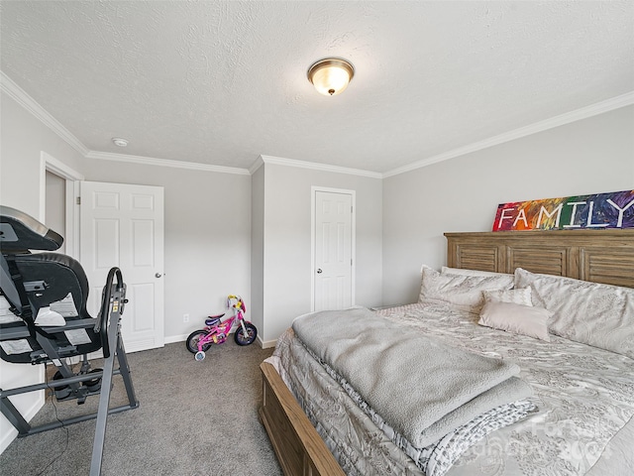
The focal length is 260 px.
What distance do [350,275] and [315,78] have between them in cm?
288

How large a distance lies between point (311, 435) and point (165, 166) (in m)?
3.54

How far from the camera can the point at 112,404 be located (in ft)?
7.22

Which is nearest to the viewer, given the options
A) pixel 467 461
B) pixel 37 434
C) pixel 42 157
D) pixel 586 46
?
pixel 467 461

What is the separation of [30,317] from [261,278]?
2209mm

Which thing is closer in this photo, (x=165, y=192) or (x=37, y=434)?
(x=37, y=434)

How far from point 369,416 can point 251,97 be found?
2148mm

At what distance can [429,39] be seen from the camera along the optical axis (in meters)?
1.41

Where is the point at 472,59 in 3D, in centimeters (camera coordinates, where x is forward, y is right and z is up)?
(157, 93, 108)

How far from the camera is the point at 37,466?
1588 millimetres

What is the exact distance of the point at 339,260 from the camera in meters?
3.90

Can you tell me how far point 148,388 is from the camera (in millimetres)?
2416

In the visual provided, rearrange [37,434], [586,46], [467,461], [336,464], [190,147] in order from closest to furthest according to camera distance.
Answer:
1. [467,461]
2. [336,464]
3. [586,46]
4. [37,434]
5. [190,147]

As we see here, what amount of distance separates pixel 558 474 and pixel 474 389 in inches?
11.0

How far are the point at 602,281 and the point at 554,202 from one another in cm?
72

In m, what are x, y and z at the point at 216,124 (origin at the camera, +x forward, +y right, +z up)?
(2.41, -0.93, 1.05)

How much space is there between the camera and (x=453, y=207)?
3186 millimetres

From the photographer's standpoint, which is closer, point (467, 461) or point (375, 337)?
point (467, 461)

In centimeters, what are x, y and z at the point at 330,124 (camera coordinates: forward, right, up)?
(245, 13, 107)

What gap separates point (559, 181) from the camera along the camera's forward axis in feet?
7.61

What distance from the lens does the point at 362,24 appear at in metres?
1.32

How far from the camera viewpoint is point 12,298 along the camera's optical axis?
127 centimetres

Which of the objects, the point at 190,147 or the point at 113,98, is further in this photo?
the point at 190,147
